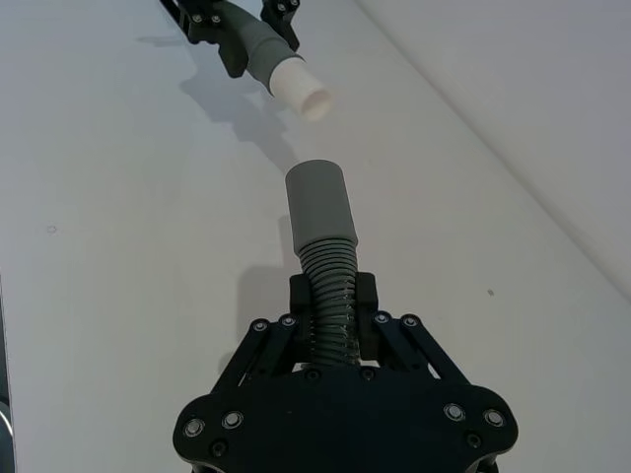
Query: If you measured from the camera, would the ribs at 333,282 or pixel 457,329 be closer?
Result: the ribs at 333,282
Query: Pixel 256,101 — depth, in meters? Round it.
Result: 0.38 meters
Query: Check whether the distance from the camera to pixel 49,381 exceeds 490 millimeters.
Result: no
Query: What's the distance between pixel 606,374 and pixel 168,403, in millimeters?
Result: 343 millimeters
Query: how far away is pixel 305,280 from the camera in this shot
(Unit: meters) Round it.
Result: 0.16 meters
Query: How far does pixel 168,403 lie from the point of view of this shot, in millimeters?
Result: 216 millimeters
